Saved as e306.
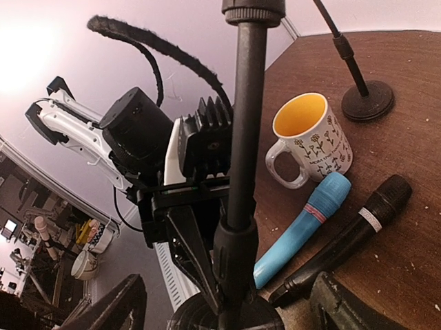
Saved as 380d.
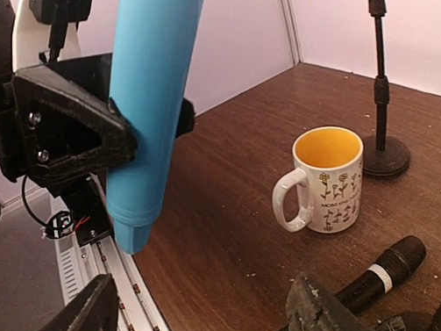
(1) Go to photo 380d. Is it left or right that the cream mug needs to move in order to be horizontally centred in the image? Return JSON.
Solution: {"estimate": "left"}
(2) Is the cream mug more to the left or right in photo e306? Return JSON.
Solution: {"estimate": "right"}
